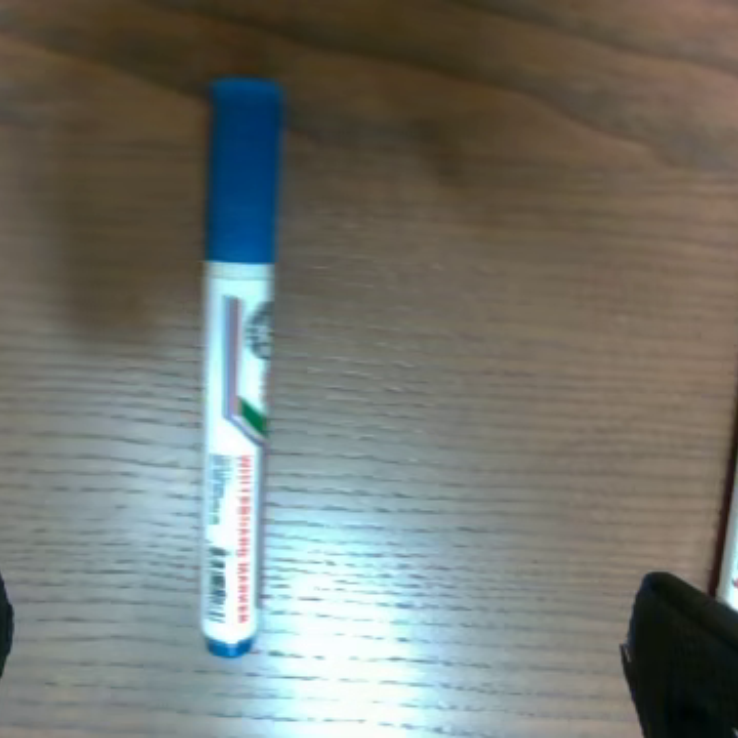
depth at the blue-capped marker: 14 cm
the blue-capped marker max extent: 14 cm
